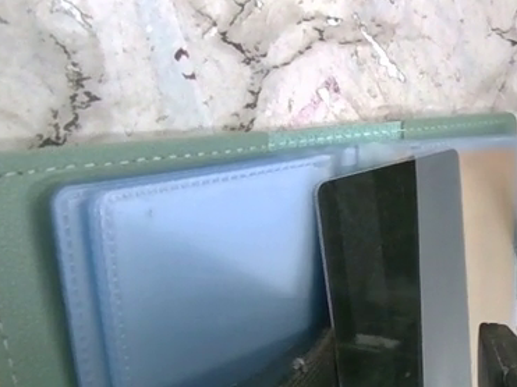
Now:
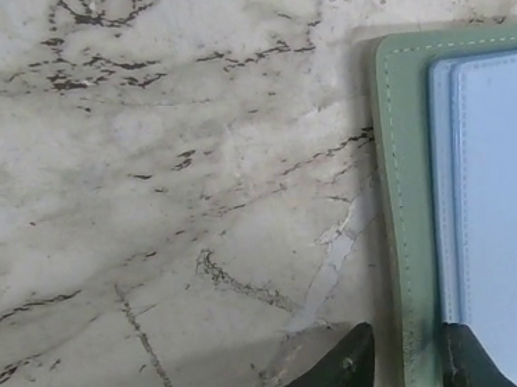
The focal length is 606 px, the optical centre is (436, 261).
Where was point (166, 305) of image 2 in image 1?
out of view
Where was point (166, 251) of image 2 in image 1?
out of view
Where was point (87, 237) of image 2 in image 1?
out of view
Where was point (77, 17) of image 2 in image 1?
out of view
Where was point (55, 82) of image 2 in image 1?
out of view
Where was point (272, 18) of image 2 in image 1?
out of view
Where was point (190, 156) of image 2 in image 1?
out of view
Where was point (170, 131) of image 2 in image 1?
out of view
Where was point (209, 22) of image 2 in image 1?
out of view
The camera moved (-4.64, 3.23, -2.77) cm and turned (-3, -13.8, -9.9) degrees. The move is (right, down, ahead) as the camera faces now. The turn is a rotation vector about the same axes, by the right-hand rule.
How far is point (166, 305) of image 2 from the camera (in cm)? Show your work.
In image 1: out of view, so can't triangulate
Depth ≈ 12.0 cm
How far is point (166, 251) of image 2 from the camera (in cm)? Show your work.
In image 1: out of view, so can't triangulate
Depth ≈ 11.7 cm
